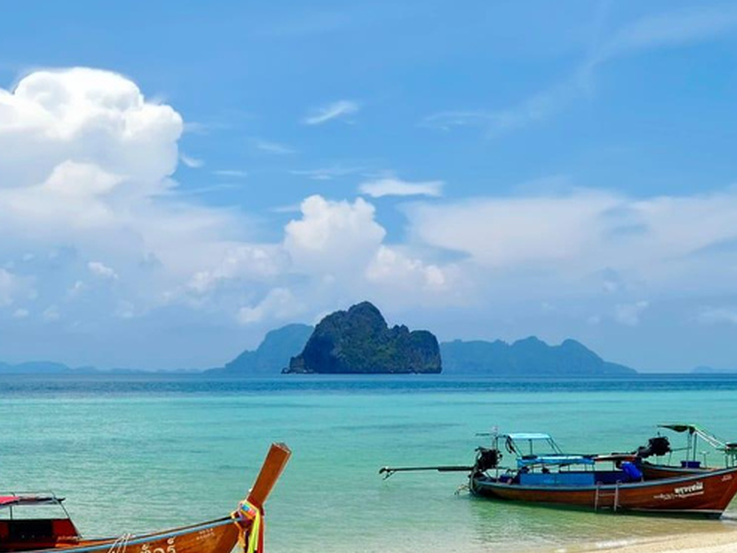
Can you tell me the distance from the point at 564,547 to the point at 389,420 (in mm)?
50177

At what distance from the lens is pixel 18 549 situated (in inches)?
671

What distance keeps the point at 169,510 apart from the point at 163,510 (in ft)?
0.57

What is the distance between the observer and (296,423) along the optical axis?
6732 cm

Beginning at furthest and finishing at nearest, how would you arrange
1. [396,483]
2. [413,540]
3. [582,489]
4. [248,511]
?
[396,483] > [582,489] > [413,540] > [248,511]

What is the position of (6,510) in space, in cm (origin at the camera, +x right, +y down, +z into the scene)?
(-998, 647, 2573)

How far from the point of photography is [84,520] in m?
24.9

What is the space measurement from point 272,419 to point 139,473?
36872 mm

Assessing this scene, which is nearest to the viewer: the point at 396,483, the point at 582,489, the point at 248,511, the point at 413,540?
the point at 248,511

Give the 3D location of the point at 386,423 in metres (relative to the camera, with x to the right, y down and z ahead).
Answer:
(1.28, 10.58, 66.95)

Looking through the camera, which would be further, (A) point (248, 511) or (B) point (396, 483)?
(B) point (396, 483)

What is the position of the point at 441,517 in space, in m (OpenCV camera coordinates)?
(2.00, 6.60, 25.44)

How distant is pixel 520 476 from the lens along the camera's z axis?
2846cm

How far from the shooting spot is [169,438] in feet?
176

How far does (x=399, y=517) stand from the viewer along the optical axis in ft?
83.2

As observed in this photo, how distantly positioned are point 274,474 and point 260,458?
1201 inches

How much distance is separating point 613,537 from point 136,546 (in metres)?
12.2

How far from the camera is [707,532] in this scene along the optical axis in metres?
22.0

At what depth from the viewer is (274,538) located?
21947 mm

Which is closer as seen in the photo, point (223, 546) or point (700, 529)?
point (223, 546)

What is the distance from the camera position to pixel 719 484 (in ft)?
79.2

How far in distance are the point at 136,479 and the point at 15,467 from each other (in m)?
7.53

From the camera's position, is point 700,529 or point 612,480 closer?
point 700,529
